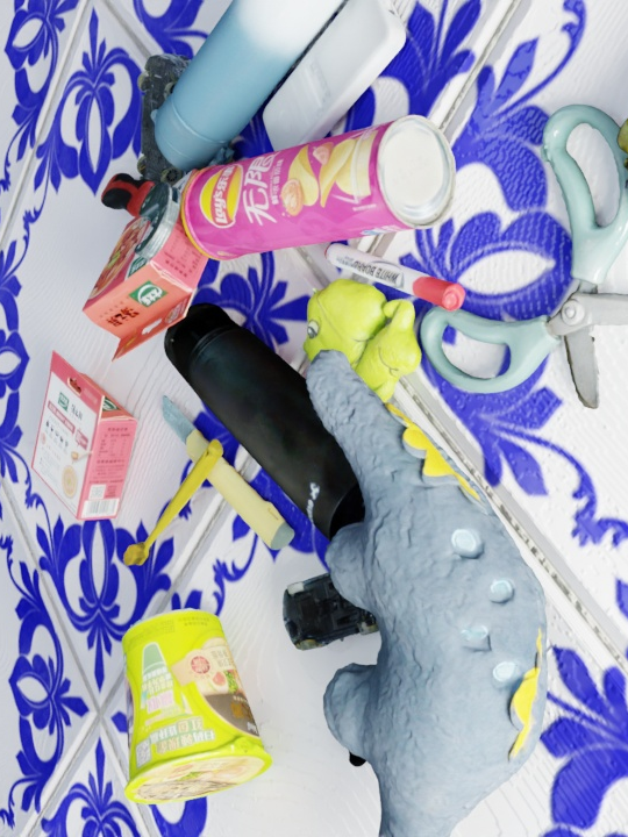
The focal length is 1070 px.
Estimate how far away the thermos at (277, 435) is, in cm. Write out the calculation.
Edge pixels: (185, 317), (364, 512)
True span parallel to the image plane: about 19.1 cm
Apparent span = sqrt((364 - 185)^2 + (512 - 317)^2) = 265 px
Depth = focal length * true span / apparent span = 1070 * 19.1 / 265 = 77.1 cm
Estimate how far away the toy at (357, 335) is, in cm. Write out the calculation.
Edge pixels: (308, 301), (420, 363)
True span parallel to the image plane: about 8.6 cm
Apparent span = sqrt((420 - 308)^2 + (363 - 301)^2) = 128 px
Depth = focal length * true span / apparent span = 1070 * 8.6 / 128 = 71.9 cm
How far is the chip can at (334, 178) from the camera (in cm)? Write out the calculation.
Edge pixels: (185, 233), (455, 162)
True span parallel to the image plane: about 19.0 cm
Apparent span = sqrt((455 - 185)^2 + (233 - 162)^2) = 279 px
Depth = focal length * true span / apparent span = 1070 * 19.0 / 279 = 72.9 cm
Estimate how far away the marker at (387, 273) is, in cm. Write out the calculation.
Edge pixels: (326, 253), (464, 300)
True span parallel to the image plane: about 9.5 cm
Apparent span = sqrt((464 - 326)^2 + (300 - 253)^2) = 146 px
Depth = focal length * true span / apparent span = 1070 * 9.5 / 146 = 69.6 cm
